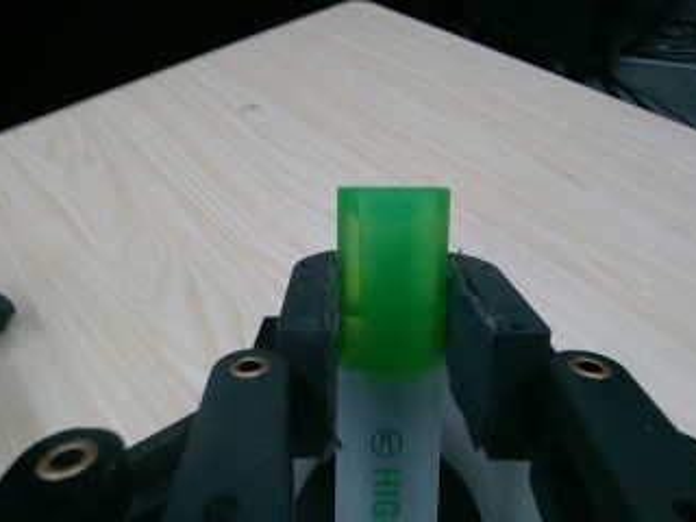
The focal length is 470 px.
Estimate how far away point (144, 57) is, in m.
0.700
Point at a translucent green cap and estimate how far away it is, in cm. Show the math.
Location: (392, 220)
Edge pixels: (393, 188), (393, 377)
Size in the image = 377 - 188 = 189 px
True size: about 3.8 cm
Depth = focal length * true size / size in the image = 470 * 3.8 / 189 = 9.4 cm
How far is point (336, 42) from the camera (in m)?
0.461
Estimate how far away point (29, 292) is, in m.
0.265
